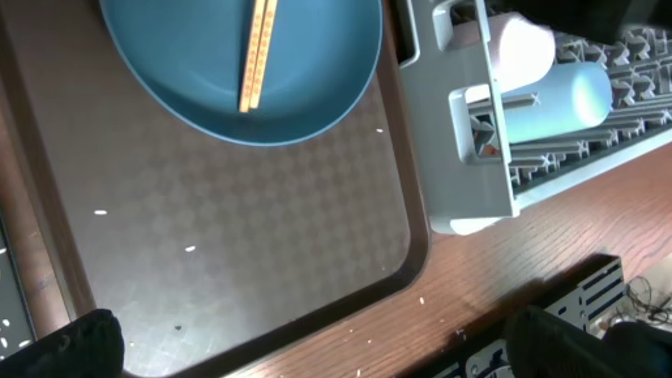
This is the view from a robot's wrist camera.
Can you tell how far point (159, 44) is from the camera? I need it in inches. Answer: Roughly 11.3 in.
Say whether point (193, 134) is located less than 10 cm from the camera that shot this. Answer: No.
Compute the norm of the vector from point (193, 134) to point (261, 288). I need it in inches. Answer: Roughly 5.2 in.
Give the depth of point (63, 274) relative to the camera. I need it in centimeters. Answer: Roughly 26.8 cm.
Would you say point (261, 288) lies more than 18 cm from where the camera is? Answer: Yes.
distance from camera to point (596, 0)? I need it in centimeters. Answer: Roughly 14.2 cm.
